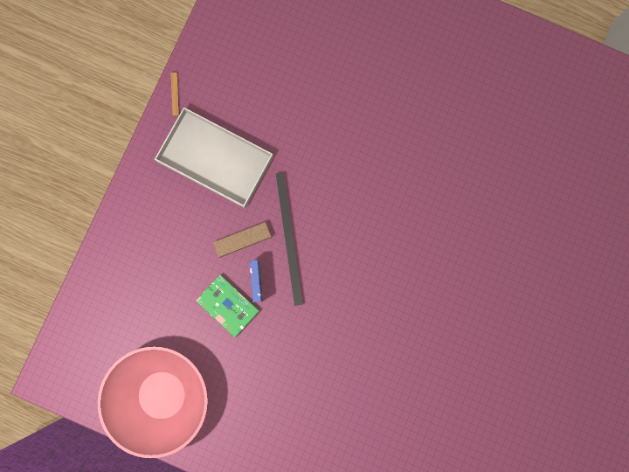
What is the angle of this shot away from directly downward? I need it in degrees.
5 deg
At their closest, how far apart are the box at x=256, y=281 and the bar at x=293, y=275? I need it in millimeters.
48 mm
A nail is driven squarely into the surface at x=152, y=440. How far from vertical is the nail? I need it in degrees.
56 deg
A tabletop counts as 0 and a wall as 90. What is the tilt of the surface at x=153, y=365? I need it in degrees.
49 deg
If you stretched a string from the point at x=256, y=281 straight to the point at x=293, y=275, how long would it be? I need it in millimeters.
73 mm
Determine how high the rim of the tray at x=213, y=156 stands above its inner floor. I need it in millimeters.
20 mm
